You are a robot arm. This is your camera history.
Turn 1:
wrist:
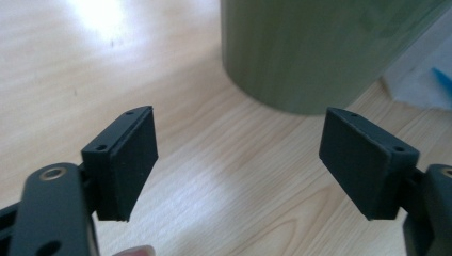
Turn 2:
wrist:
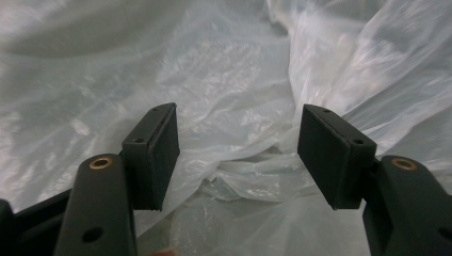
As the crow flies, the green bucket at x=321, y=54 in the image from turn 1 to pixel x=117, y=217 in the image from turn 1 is 15.6 cm.
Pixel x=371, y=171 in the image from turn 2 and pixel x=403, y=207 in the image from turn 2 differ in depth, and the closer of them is pixel x=403, y=207 in the image from turn 2.
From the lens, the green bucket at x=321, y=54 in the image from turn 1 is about 16.1 cm away.
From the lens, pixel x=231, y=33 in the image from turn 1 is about 20.3 cm away.
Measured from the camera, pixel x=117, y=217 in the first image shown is 7.6 cm away.
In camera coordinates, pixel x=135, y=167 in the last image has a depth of 7.8 cm.
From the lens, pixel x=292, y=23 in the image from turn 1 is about 15.1 cm away.
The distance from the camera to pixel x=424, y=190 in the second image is 6.2 cm.
